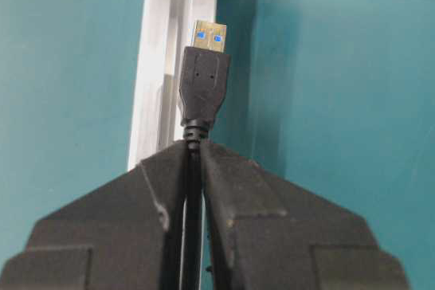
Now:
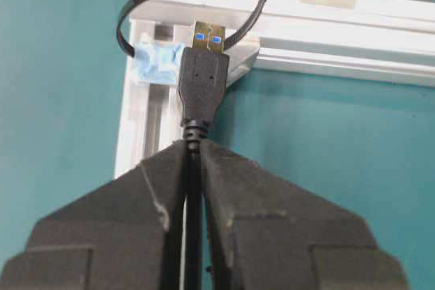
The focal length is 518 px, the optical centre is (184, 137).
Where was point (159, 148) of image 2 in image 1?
[183, 23]
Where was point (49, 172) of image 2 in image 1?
[76, 52]
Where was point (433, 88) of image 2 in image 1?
out of view
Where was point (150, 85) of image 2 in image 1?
out of view
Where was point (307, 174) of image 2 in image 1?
[328, 58]
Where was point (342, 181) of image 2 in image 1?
[361, 66]
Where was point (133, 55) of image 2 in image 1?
out of view
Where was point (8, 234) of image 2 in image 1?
[38, 108]
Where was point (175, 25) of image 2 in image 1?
out of view
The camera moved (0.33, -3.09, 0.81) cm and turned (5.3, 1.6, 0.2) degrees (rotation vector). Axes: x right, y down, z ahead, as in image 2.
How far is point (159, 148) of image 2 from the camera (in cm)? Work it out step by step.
Same point in image 1: (183, 23)
Lens distortion: small
Without the rotation = (183, 23) rotated by (-5.3, -1.6, -0.2) degrees = (168, 72)
Shift in y = 72 - 148 = -76 px
Pixels from centre = 72 - 137 = -65 px
Depth = (focal length * move down - pixels from centre * move ahead) / shift = (518 * (-3.09) - (-65) * 0.81) / (-76) = (-1600.62 - (-52.65)) / (-76) = -1547.97 / (-76) = 20.4 cm
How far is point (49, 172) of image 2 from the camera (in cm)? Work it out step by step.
Same point in image 1: (76, 52)
Lens distortion: small
Without the rotation = (76, 52) rotated by (-5.3, -1.6, -0.2) degrees = (62, 101)
Shift in y = 101 - 172 = -71 px
Pixels from centre = 101 - 137 = -36 px
Depth = (focal length * move down - pixels from centre * move ahead) / shift = (518 * (-3.09) - (-36) * 0.81) / (-71) = (-1600.62 - (-29.16)) / (-71) = -1571.46 / (-71) = 22.1 cm
